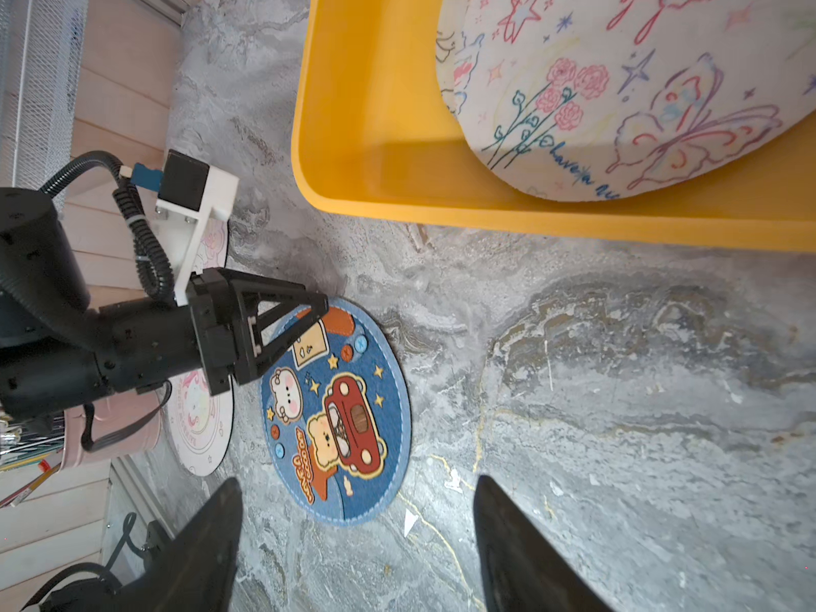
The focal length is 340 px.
- Which way, and how far, should the hand shift sideways to be centered on the blue coaster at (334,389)?
- The lateral shift required before the jaws line up with the blue coaster is 2.8 cm left.
- How deep is the blue coaster relative to the fingertips, in the gripper's pointing direction?
- The remaining forward travel before the fingers are even with the blue coaster is 17.4 cm.
